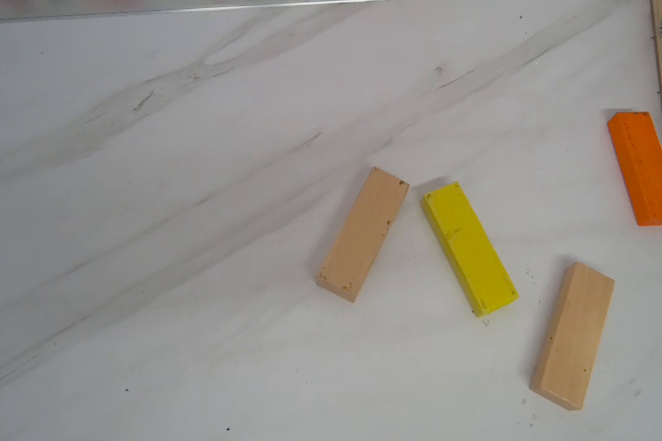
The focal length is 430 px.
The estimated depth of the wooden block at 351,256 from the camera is 284 mm.
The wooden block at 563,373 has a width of 34 mm.
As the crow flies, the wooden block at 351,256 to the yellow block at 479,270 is 86 mm.
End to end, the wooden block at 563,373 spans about 90 mm.
